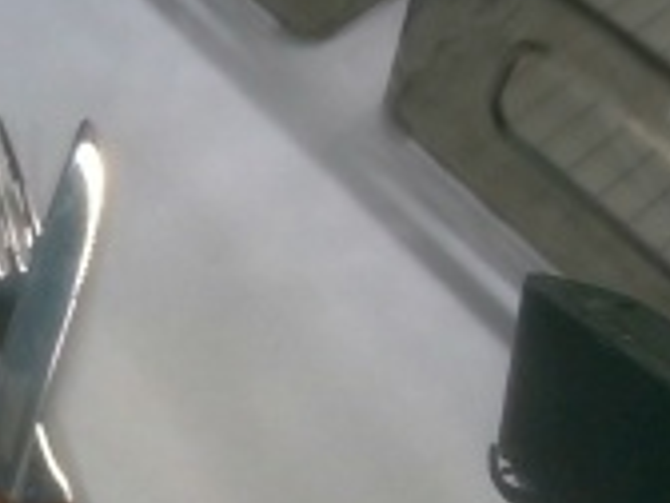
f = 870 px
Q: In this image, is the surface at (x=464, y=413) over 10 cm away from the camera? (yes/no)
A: Yes.
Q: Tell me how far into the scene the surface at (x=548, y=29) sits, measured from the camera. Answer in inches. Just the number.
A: 7.4
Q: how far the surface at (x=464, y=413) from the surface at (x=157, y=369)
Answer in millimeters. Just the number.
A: 75
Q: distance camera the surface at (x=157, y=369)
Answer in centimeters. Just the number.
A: 21.5
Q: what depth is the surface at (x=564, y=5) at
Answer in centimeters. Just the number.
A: 18.2
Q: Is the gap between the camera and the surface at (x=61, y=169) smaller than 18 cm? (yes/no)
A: No.
